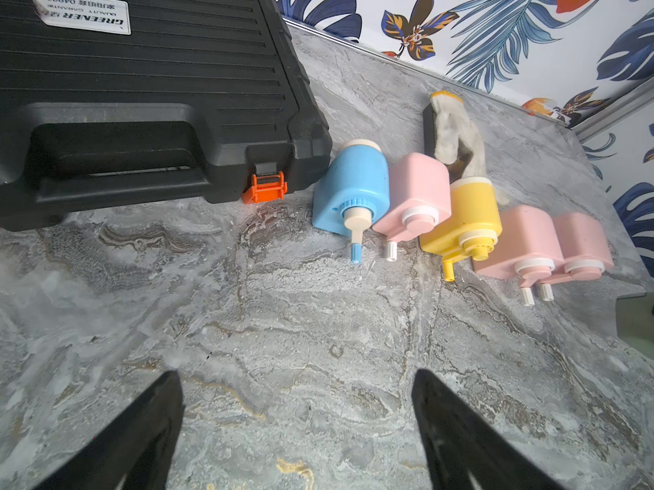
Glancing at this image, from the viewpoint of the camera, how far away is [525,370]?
0.36 meters

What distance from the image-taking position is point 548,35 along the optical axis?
53.6 cm

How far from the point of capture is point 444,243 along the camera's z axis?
0.34 metres

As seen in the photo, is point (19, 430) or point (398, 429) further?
point (398, 429)

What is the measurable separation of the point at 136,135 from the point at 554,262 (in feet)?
1.44

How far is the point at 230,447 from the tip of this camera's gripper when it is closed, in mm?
163

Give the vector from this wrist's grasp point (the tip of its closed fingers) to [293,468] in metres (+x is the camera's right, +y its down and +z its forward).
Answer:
(-0.017, 0.119, 0.126)

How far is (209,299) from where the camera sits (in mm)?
238

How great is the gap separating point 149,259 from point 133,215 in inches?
1.68

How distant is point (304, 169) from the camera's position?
0.26m

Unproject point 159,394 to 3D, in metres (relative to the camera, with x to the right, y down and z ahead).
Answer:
(-0.051, 0.042, 0.080)

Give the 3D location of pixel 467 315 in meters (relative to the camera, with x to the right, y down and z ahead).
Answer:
(0.167, 0.078, 0.356)

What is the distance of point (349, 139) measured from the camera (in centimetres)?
38.6

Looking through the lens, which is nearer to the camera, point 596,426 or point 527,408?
point 527,408

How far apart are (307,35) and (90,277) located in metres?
0.45

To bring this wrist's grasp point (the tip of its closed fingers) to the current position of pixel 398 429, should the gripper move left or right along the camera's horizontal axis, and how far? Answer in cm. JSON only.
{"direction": "right", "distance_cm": 7.4}

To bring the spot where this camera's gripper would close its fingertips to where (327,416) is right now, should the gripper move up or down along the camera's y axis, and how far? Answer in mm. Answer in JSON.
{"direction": "down", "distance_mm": 93}

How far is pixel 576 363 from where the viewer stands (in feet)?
1.31

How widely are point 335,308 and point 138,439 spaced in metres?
0.22

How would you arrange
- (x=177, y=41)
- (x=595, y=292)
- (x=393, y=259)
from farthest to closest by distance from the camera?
(x=595, y=292), (x=393, y=259), (x=177, y=41)

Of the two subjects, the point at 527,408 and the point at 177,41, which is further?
the point at 527,408

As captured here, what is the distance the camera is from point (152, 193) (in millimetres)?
206

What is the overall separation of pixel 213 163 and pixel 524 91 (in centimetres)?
73.2

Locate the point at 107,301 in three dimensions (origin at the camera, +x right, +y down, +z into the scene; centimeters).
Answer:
(-17.7, 4.3, 20.5)

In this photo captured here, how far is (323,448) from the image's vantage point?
237 mm

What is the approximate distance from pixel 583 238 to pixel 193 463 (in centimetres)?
47.1

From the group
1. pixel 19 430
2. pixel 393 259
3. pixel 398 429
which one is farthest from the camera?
pixel 393 259
